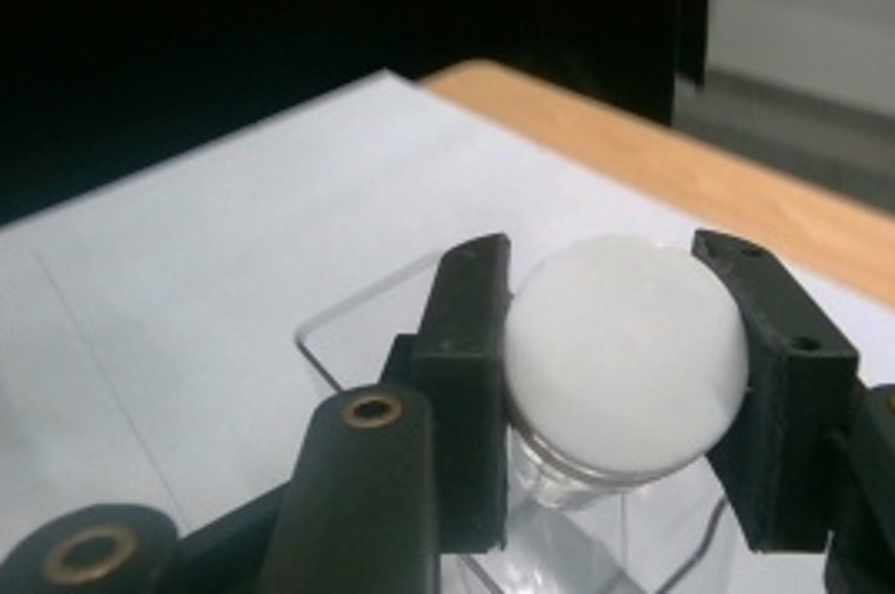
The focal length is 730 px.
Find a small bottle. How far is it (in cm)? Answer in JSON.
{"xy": [626, 355], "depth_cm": 8.4}
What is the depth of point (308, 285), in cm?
40.9
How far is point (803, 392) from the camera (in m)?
0.07
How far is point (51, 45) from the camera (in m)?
0.85
